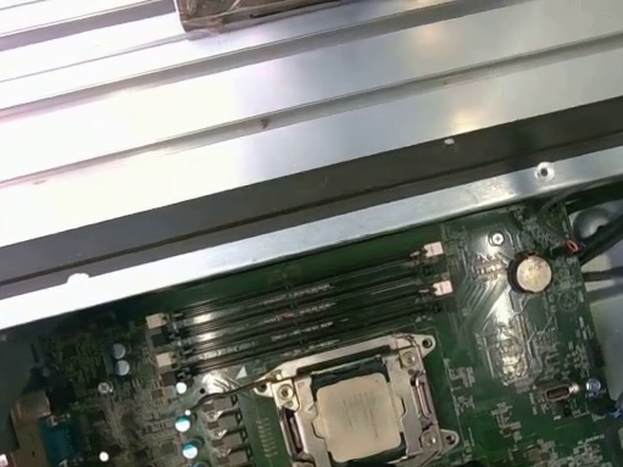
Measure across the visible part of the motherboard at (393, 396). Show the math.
Actual size ≈ 31.3 cm
Endpoints: (40, 429), (602, 378)
Size in pixels = √((602 - 40)² + (429 - 378)²) = 564 px
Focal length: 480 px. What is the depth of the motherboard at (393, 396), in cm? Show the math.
Depth = focal length × actual size / size in pixels = 480 × 31.3 / 564 = 26.6 cm
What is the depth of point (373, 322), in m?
0.268
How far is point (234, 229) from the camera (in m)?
0.116
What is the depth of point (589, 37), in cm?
29.8
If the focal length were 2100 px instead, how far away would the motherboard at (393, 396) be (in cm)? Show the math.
Depth = focal length × actual size / size in pixels = 2100 × 31.3 / 564 = 116.5 cm
